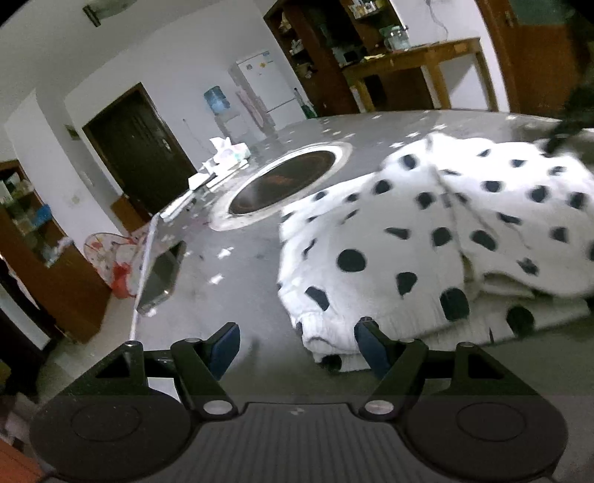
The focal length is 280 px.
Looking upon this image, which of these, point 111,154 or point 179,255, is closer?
point 179,255

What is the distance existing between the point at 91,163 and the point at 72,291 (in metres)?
1.788

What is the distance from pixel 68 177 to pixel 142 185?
1.337 m

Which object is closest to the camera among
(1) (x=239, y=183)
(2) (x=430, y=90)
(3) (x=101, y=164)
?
(1) (x=239, y=183)

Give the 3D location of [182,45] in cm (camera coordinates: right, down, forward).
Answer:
(-167.1, -308.2, 277.8)

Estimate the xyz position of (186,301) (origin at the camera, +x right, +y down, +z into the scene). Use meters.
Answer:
(-0.144, 0.051, 0.333)

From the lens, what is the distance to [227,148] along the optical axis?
0.770 meters

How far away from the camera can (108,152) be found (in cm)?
308.5

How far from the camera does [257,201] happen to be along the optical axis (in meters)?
0.494

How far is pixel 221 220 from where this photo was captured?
1.675ft

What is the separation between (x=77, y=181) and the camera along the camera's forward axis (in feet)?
7.432

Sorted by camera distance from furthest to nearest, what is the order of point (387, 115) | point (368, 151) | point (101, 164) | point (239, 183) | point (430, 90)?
1. point (101, 164)
2. point (430, 90)
3. point (239, 183)
4. point (387, 115)
5. point (368, 151)

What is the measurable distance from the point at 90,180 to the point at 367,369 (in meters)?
3.644

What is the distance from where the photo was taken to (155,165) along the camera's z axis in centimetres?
347.8

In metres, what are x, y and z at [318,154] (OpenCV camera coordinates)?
(0.041, -0.223, 0.550)

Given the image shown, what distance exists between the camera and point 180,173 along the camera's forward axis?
3.667 metres

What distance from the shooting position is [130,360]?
2.93 inches

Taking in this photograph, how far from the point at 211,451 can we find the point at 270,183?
543mm

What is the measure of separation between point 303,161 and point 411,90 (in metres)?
2.456

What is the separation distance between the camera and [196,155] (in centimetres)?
362.7

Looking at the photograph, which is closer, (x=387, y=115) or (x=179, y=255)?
(x=179, y=255)

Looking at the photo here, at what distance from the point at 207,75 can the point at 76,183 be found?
7.595ft

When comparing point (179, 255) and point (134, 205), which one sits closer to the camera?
point (179, 255)
